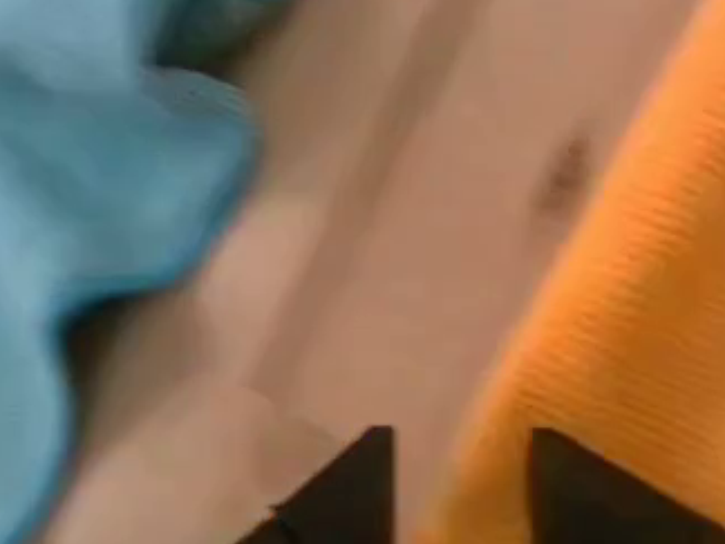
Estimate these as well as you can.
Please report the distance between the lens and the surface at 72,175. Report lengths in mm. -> 198 mm or so.
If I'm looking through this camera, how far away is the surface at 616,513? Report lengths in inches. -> I'd say 2.8 in.
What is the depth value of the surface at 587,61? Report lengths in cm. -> Roughly 15.5 cm.
